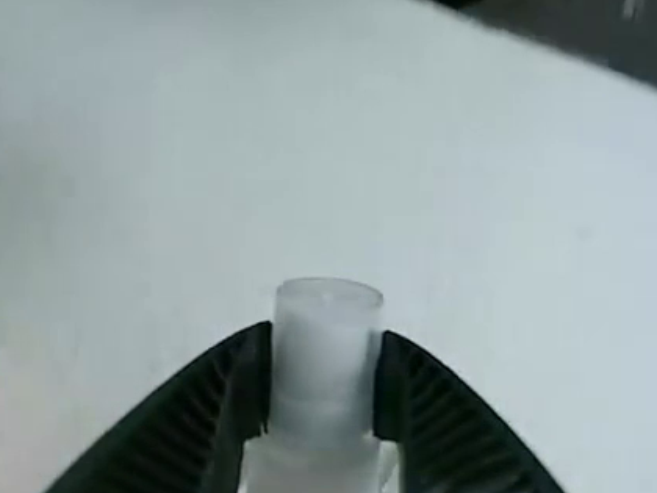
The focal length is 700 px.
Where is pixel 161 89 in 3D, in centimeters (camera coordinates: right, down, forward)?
(-8.3, -7.8, 35.7)

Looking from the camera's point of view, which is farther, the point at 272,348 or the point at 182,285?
the point at 182,285

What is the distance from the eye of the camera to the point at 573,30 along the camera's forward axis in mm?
1601

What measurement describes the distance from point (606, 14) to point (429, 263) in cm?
151.1

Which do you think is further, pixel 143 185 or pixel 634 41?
pixel 634 41

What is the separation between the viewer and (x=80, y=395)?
0.303 meters

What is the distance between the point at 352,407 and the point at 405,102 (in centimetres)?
27.3

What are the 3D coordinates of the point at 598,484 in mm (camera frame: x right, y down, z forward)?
(133, 117, 342)

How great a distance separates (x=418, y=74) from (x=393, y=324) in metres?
0.144

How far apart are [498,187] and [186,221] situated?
168 millimetres

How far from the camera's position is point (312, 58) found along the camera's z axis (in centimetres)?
38.1

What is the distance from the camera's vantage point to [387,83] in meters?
0.387

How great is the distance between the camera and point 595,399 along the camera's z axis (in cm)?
35.7

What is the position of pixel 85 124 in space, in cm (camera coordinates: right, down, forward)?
(-11.6, -5.8, 34.2)

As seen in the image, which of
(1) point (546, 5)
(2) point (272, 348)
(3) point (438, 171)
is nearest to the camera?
(2) point (272, 348)

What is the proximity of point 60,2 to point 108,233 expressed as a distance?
124 millimetres

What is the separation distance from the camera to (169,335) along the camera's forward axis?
319mm

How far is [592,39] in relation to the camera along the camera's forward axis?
5.261ft

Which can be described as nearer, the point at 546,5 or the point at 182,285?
the point at 182,285

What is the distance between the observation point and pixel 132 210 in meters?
0.334

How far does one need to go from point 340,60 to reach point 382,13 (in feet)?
0.136

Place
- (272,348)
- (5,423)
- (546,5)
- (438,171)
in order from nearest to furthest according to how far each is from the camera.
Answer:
(272,348)
(5,423)
(438,171)
(546,5)

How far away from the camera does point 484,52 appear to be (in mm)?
409
